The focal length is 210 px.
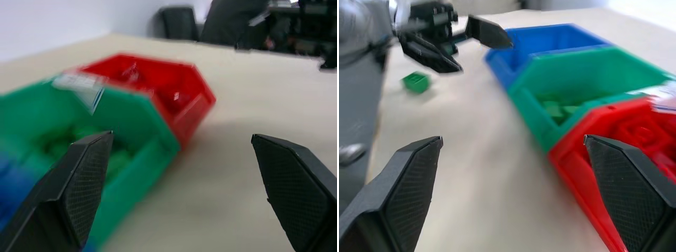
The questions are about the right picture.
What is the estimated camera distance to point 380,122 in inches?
11.48

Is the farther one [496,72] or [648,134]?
[496,72]

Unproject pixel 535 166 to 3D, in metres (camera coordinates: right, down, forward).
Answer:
(0.036, 0.048, 0.240)

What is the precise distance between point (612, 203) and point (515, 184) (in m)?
0.151

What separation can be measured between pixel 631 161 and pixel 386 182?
0.079m

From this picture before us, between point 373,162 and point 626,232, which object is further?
point 373,162

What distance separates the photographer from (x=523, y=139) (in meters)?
0.273

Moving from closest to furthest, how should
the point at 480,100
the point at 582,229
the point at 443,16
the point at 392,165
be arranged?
the point at 392,165 → the point at 582,229 → the point at 443,16 → the point at 480,100

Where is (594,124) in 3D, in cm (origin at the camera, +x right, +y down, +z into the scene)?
(8.6, 0.0, 19.8)

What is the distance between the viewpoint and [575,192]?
0.635ft

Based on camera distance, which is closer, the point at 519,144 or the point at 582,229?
the point at 582,229

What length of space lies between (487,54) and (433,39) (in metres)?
0.151

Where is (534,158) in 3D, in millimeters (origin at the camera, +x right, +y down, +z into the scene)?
(35, 40, 248)

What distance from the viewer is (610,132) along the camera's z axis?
0.702 feet

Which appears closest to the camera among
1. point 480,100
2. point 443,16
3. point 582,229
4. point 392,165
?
point 392,165

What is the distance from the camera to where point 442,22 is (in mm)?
236

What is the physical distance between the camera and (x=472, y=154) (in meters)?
0.256

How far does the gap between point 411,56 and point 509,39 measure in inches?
4.32

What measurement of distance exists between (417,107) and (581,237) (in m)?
0.279

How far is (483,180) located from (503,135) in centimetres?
7.2

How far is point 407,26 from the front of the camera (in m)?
0.213

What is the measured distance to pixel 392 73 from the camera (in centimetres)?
39.7

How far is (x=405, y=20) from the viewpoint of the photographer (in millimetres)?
218
